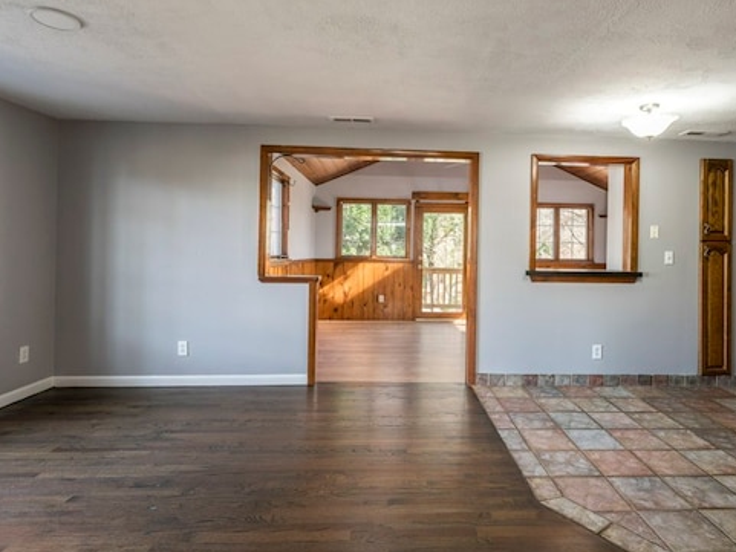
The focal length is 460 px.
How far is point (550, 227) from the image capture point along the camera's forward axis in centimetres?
790

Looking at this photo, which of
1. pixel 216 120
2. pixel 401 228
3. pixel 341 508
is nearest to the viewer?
pixel 341 508

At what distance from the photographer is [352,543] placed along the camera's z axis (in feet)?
5.96

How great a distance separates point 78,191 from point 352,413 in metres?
2.86

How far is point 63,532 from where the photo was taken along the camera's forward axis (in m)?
1.82

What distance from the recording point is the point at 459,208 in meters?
8.03

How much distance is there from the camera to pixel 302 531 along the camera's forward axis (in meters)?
1.88

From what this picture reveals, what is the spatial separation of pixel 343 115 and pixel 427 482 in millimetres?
2585

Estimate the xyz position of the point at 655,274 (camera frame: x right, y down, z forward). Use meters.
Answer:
(2.51, -0.01, 4.11)

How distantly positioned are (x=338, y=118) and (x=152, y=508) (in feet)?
9.30

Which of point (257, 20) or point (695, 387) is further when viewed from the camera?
point (695, 387)

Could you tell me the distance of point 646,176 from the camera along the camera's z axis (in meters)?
4.09

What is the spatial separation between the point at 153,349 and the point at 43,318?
34.4 inches

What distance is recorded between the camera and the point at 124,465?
241 cm

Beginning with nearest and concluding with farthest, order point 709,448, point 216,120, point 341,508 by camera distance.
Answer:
point 341,508 → point 709,448 → point 216,120

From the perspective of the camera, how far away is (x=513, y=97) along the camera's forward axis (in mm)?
3048

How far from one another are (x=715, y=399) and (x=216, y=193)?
14.4 feet

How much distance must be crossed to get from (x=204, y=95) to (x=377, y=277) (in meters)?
5.06

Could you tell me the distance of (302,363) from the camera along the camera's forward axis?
13.0 feet

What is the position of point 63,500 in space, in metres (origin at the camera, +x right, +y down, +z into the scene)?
(-1.38, 1.02, 2.05)

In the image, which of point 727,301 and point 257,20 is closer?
point 257,20

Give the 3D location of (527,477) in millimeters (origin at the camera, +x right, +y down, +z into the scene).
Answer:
(804, 1023, 2364)

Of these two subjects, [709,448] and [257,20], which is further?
[709,448]
